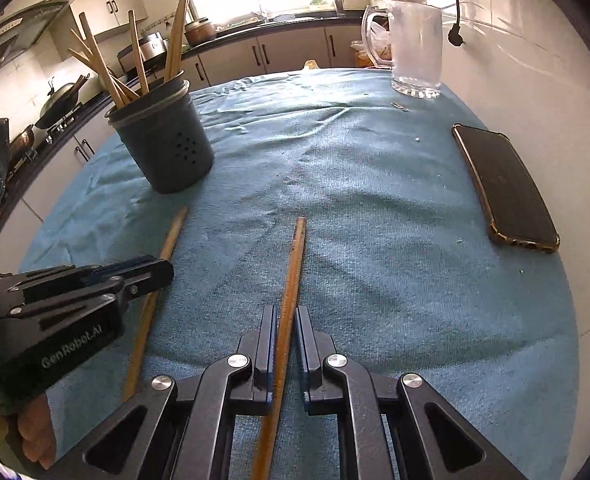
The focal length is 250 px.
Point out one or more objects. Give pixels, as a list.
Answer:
- glass mug (416, 49)

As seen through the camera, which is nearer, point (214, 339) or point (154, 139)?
point (214, 339)

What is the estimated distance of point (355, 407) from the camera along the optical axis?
53 millimetres

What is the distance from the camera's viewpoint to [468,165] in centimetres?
17.5

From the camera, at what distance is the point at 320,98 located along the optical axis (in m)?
0.297

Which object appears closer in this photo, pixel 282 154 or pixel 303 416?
pixel 303 416

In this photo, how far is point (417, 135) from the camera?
0.705 ft

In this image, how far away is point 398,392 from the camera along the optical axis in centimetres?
6.1

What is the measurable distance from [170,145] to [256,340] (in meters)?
0.177

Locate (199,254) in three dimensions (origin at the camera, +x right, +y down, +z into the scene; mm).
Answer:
(-68, 10, 165)

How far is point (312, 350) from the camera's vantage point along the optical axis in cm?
8.2

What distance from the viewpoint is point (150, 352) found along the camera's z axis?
124 mm

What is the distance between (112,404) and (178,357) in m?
0.069

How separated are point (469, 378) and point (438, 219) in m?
0.107

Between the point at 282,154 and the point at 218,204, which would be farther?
the point at 282,154

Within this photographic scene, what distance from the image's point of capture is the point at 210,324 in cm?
13.2

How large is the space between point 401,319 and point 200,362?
0.114 metres

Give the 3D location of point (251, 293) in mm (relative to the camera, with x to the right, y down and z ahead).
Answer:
(-25, 32, 141)
